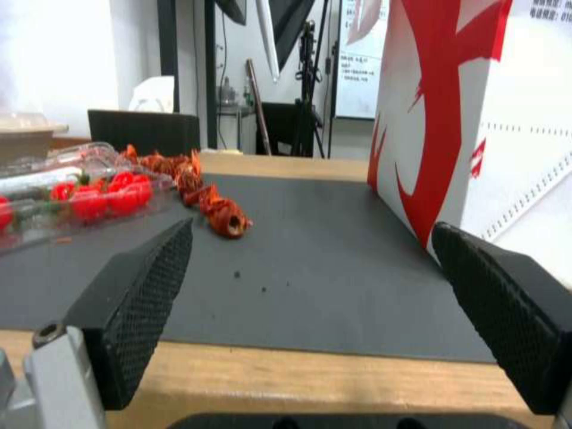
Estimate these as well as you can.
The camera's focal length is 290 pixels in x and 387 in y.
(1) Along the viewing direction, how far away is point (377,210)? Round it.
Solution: Approx. 16 in.
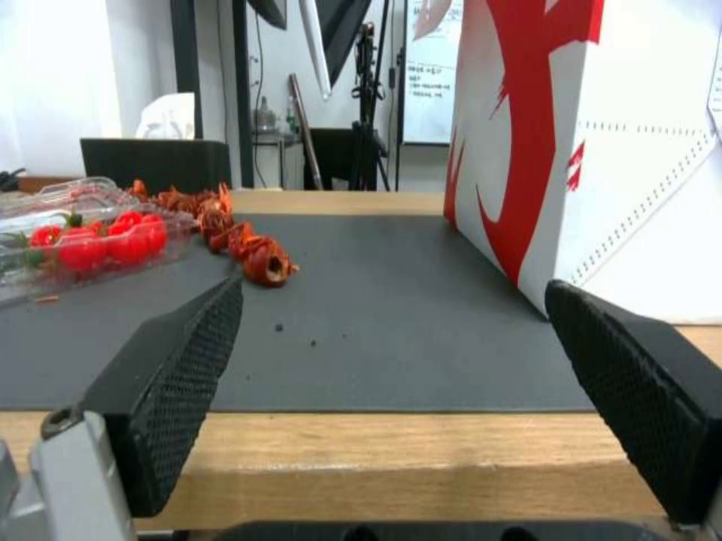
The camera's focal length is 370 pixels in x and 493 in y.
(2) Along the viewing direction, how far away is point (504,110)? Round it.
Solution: Approx. 12 in.
